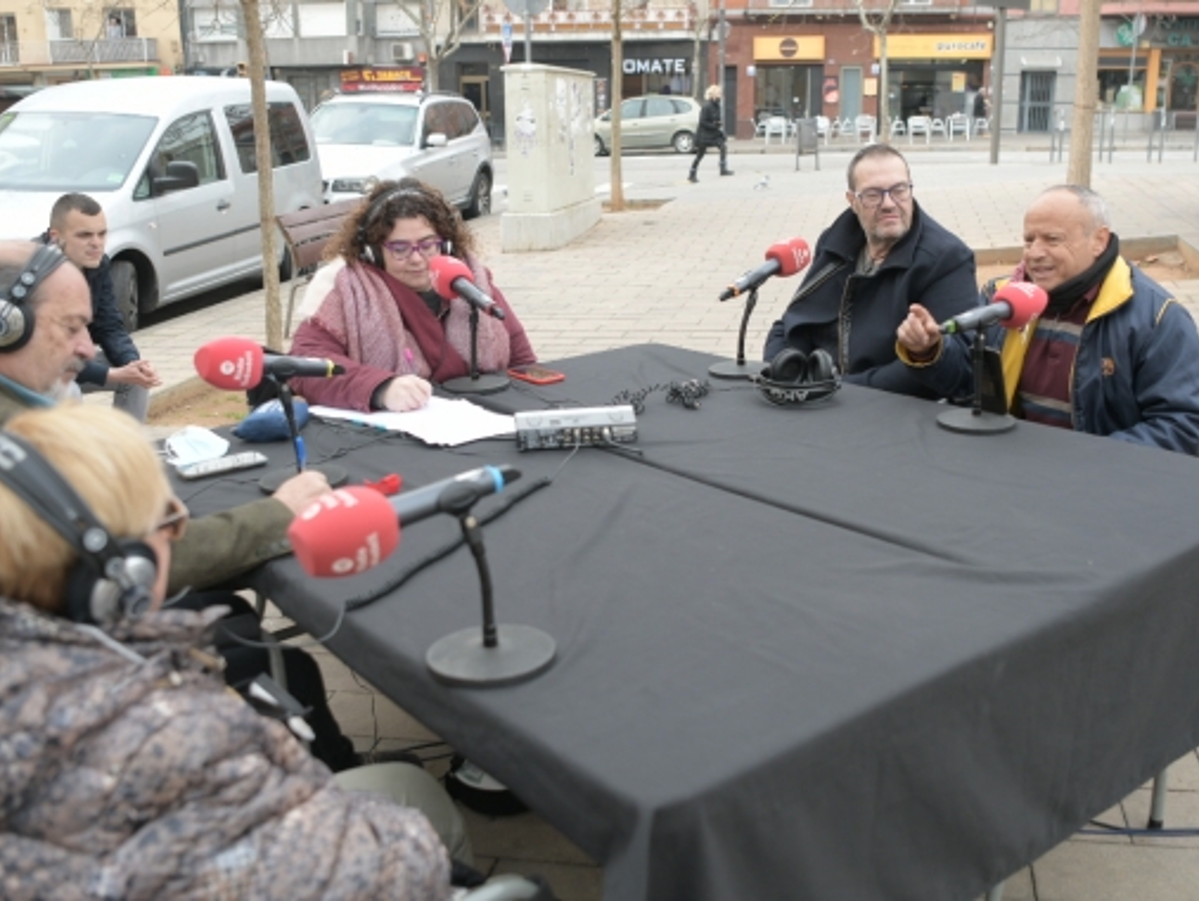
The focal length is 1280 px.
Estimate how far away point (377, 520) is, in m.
1.647
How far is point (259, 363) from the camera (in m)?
2.682
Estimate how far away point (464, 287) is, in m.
3.430
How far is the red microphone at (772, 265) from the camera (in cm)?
350.0
